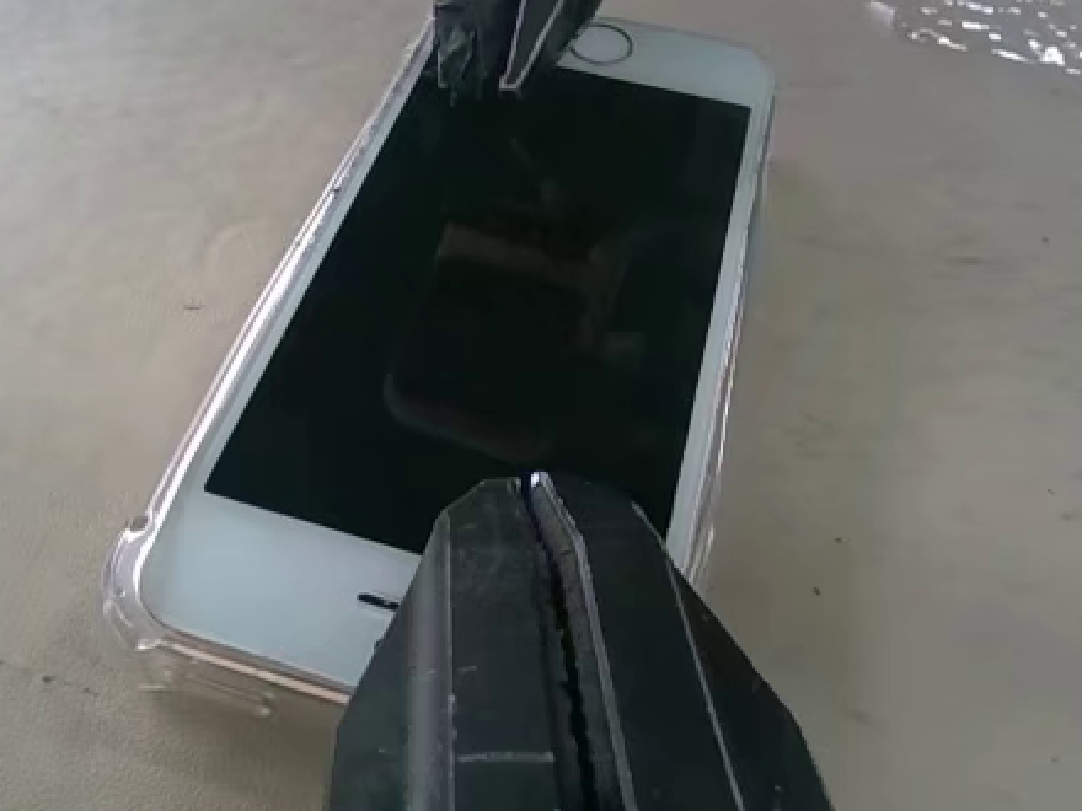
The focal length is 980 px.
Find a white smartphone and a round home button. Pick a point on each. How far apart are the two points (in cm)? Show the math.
White smartphone: pixel (505, 296), depth ~ 13.1 cm
Round home button: pixel (611, 43), depth ~ 16.5 cm
Offset in the image plane ~ 5.3 cm
Depth offset = 16.5 - 13.1 = 3.4 cm
Distance = sqrt(offset in the image plane**2 + depth offset**2) = sqrt(5.3**2 + 3.4**2) = 6.3 cm
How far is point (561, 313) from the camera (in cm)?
13.0
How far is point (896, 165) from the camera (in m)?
0.17
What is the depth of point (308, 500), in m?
0.11
